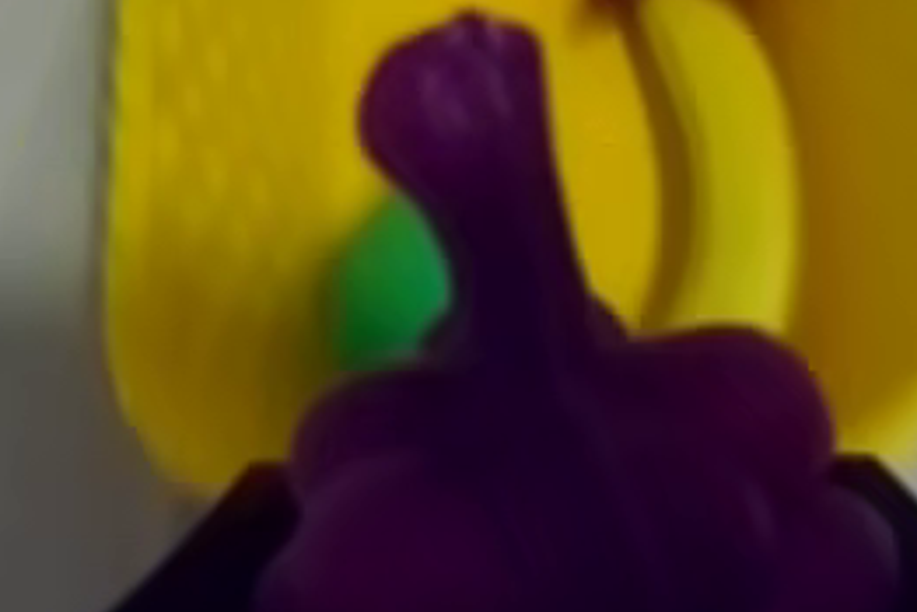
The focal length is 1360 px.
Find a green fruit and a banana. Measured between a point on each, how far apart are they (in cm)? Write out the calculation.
Green fruit: pixel (393, 264), depth ≈ 34.8 cm
Banana: pixel (729, 285), depth ≈ 35.7 cm
Difference in the image plane ≈ 8.8 cm
Depth difference = 35.7 - 34.8 = 0.9 cm
Straight-line distance = √(difference in the image plane² + depth difference²) = √(8.8² + 0.9²) = 8.8 cm
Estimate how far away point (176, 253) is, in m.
0.294
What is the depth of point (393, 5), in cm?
42.3
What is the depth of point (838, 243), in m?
0.338
